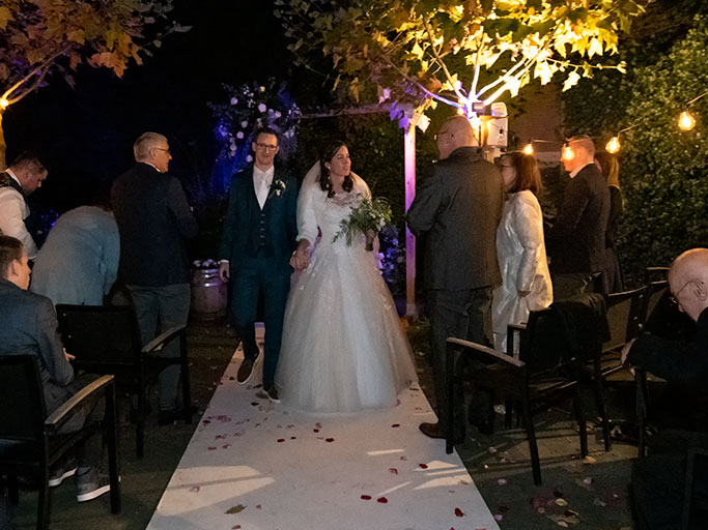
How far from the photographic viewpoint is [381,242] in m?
9.18

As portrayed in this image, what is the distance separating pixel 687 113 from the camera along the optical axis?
7.95m

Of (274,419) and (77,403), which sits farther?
(274,419)

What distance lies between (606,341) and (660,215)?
4.77 metres

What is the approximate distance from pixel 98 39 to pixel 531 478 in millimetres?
6069

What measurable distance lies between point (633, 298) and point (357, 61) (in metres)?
3.19

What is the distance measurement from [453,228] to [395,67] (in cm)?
227

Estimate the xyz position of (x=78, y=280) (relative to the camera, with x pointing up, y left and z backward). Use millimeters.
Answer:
(-96, 1793, -4470)

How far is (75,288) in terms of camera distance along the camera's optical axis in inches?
176

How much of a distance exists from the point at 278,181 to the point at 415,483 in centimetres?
264

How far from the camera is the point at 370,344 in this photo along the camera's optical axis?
5411 mm

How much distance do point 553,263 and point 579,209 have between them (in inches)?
20.6

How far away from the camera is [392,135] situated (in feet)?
30.8

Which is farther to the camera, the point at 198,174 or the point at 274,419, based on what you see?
the point at 198,174

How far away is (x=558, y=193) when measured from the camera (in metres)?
9.83

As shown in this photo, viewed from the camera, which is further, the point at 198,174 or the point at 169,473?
the point at 198,174

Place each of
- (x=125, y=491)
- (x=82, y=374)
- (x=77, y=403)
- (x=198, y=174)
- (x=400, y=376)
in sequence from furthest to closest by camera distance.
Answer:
(x=198, y=174), (x=400, y=376), (x=82, y=374), (x=125, y=491), (x=77, y=403)

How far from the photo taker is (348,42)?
20.5 feet

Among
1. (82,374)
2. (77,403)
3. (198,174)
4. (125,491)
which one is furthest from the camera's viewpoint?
(198,174)

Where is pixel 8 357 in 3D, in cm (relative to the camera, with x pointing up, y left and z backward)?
(-40, 148, -295)

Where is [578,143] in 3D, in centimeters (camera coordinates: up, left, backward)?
(100, -184, -574)

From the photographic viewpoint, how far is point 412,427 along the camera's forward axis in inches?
201

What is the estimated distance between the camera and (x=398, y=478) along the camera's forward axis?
169 inches
